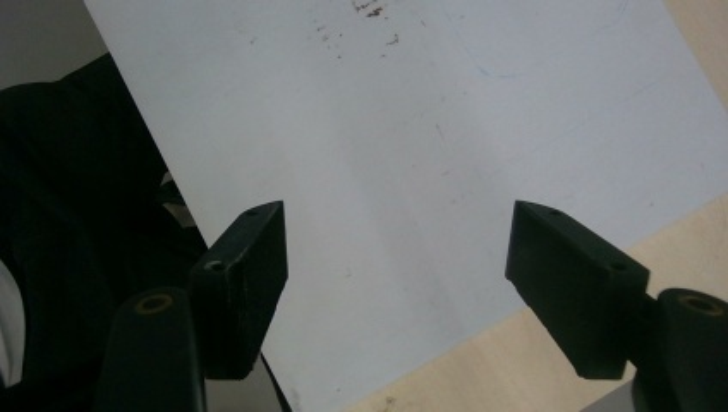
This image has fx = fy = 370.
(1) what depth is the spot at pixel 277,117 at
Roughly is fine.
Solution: Maybe 14 inches.
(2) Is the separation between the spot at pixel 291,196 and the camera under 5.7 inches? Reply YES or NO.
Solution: NO
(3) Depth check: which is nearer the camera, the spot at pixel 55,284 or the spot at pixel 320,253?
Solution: The spot at pixel 320,253, I think.
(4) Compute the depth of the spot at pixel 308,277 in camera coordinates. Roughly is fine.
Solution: The spot at pixel 308,277 sits about 13 inches away.
